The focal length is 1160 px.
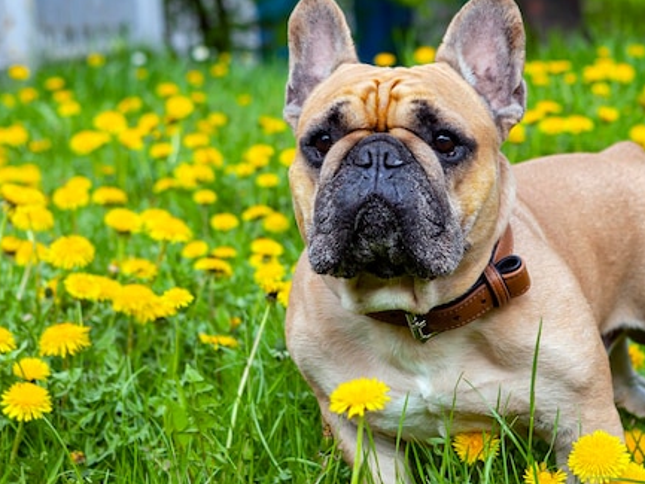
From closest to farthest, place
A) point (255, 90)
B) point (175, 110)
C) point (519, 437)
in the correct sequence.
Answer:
point (519, 437) < point (175, 110) < point (255, 90)

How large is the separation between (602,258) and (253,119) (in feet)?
12.4

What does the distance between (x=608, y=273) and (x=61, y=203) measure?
1879 mm

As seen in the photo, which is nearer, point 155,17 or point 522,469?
point 522,469

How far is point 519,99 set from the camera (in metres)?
3.13

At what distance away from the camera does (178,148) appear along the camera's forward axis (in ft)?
18.8

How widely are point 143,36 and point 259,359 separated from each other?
30.3 ft

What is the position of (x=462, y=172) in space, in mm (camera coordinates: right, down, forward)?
(334, -167, 2780)

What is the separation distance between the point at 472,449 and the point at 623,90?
4.68 m

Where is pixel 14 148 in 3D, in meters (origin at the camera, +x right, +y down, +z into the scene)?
(-1.69, -0.51, 6.39)

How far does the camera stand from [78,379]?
10.4ft

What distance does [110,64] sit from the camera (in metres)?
9.33

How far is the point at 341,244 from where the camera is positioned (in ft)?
8.73

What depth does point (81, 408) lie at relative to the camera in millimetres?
3147

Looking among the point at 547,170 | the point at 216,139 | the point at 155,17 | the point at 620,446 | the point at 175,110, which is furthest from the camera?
the point at 155,17

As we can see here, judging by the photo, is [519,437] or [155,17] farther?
[155,17]

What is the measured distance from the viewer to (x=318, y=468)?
121 inches

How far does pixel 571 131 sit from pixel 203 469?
3.02 meters

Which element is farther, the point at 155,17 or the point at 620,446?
the point at 155,17

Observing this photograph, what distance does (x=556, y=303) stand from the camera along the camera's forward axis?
9.31 ft

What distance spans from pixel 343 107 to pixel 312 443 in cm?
96

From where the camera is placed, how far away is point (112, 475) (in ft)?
9.81

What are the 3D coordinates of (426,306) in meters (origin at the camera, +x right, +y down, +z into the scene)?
(0.25, 0.15, 2.78)
